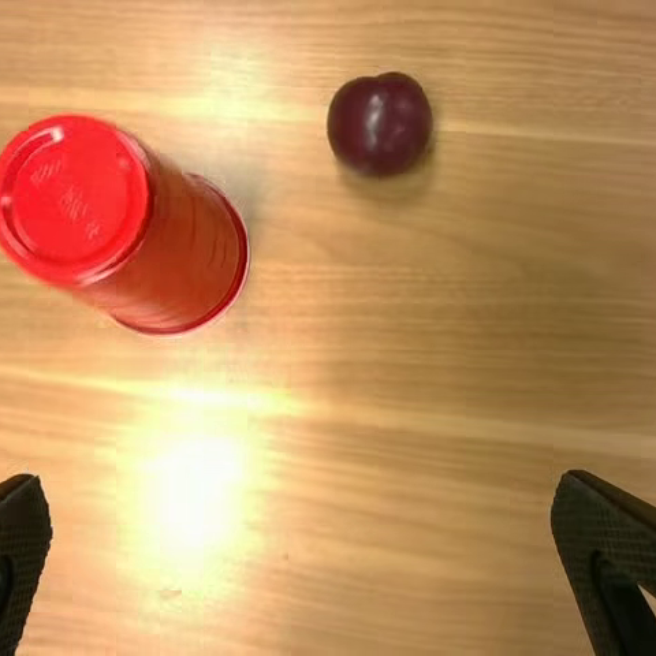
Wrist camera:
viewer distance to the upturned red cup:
0.191 meters
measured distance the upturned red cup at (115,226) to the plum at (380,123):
0.138 meters
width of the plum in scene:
0.052 meters
